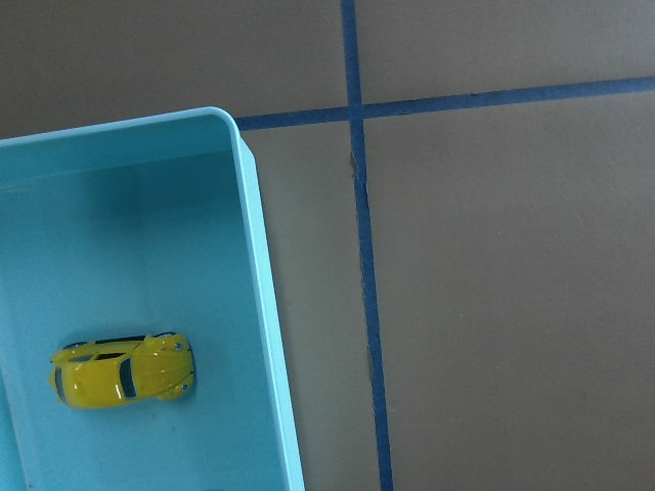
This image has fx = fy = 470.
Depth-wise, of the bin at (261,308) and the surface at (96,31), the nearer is the bin at (261,308).
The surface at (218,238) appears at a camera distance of 0.36 meters.
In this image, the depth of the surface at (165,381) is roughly 0.34 meters.
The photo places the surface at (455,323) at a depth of 0.37 meters.
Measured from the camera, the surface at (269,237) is 0.36 meters away.
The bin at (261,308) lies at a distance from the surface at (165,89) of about 0.19 meters.
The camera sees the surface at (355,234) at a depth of 0.36 meters.
